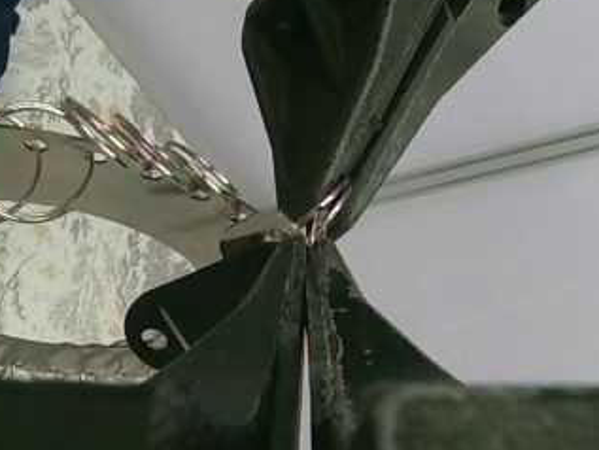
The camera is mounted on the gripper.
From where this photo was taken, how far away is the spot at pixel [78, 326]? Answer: 69.6 centimeters
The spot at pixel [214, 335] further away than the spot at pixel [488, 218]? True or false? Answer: false
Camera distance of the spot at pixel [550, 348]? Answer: 85.1 centimeters
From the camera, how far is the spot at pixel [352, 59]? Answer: 17.9 centimeters
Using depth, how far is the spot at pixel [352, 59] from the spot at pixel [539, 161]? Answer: 87.3 centimeters
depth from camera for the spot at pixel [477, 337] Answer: 90.1 centimeters
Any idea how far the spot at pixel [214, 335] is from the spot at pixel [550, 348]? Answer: 82.1 centimeters
